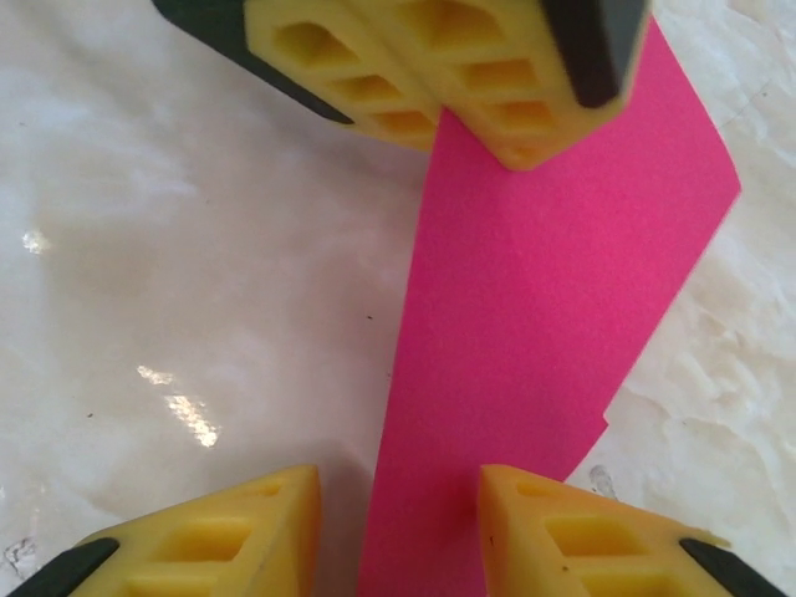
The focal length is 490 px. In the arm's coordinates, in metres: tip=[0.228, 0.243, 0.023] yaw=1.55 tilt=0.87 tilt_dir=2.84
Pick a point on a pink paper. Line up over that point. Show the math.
Pink paper: at (540, 239)
Going straight down, the gripper lands at: (393, 489)
Gap right in the picture: about 0.031 m
Gap up in the picture: about 0.054 m
Picture right, in the arm's axes = (cos(yaw), sin(yaw)) = (cos(1.55), sin(1.55)) = (0.021, 1.000)
Picture up, in the arm's axes = (-sin(yaw), cos(yaw)) = (-1.000, 0.021)
Move = gap right * picture right + gap up * picture up = 0.031 * (0.021, 1.000) + 0.054 * (-1.000, 0.021) = (-0.053, 0.032) m
Target = tip + move = (0.228, 0.243) + (-0.053, 0.032) = (0.175, 0.275) m
Length of the move = sqrt((-0.053)^2 + 0.032^2) = 0.062 m
Lined up before the move (within 0.02 m)? 0.062 >= 0.02, so no
